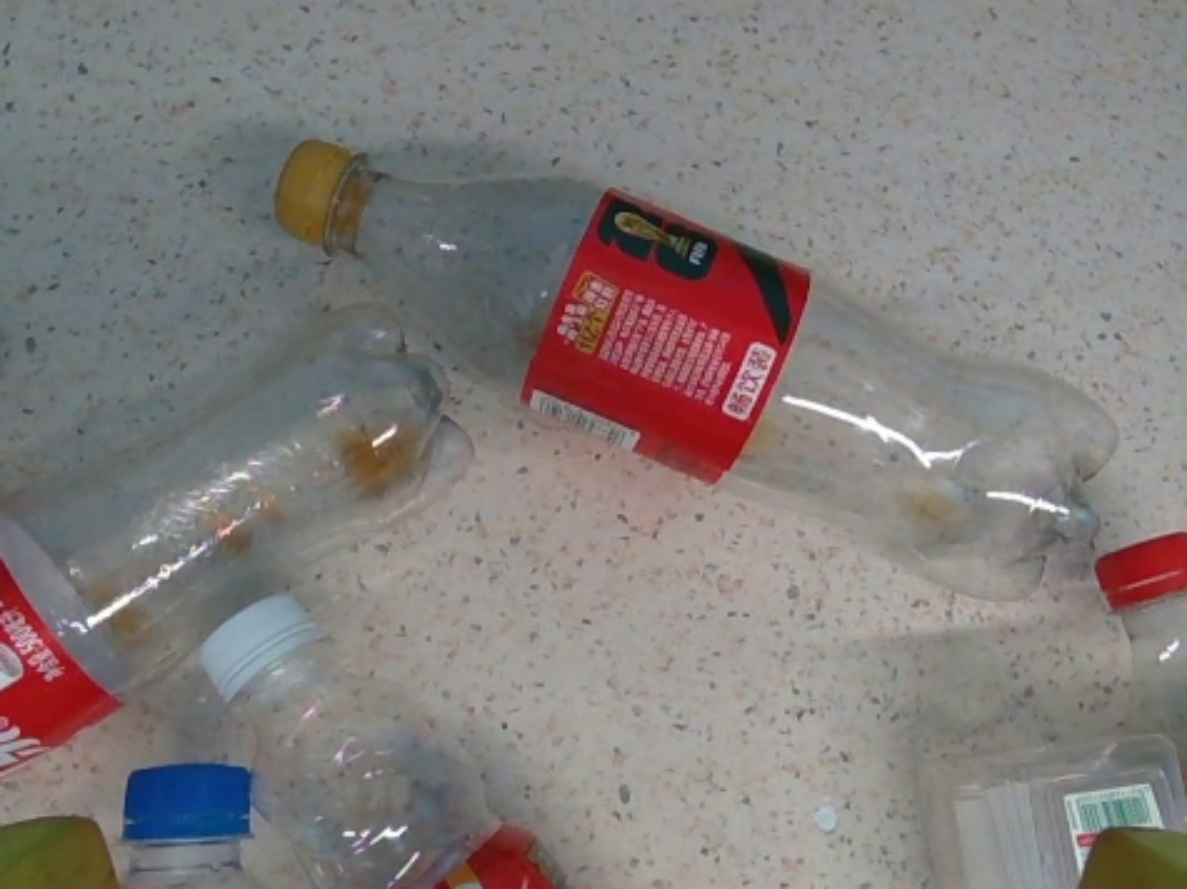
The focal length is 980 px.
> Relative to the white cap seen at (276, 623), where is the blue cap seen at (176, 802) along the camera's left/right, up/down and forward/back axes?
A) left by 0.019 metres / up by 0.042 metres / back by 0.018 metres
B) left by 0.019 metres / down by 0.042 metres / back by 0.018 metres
B
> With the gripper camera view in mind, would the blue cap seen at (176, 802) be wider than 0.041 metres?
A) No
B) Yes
A
